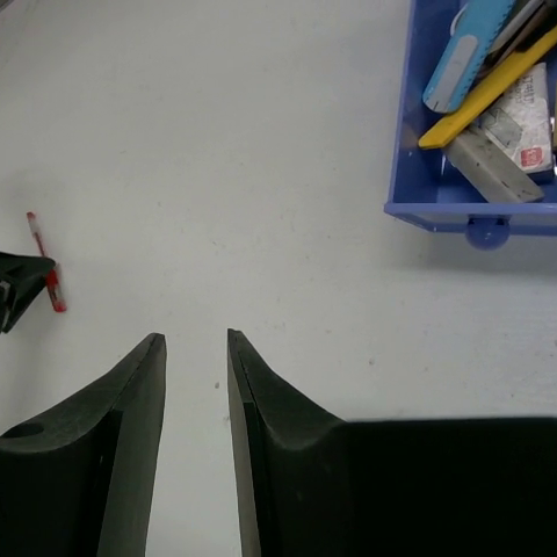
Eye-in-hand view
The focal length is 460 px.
From the camera's view, the space between the red pen at 53,281 and the light blue pen at 482,22 lies on which side of the light blue pen at 482,22, left or right?
A) right
B) left
-> B)
If the arm must grab whichever item is horizontally nearer the right edge of the image, which does it take, the red pen at 53,281 or the light blue pen at 482,22?
A) the red pen
B) the light blue pen
-> B)
Advising a photographer using on-camera flash on two matching objects: which risks being underexposed, the light blue pen at 482,22 or the red pen at 53,281?
A) the light blue pen
B) the red pen
-> B)
A robot reported the light blue pen at 482,22 as the more distant object compared with the red pen at 53,281. Was that report accurate?
A) yes
B) no
-> B)
Of left or right, which half of the picture lacks the part of the blue box at 417,192?
A) left
B) right
-> A)
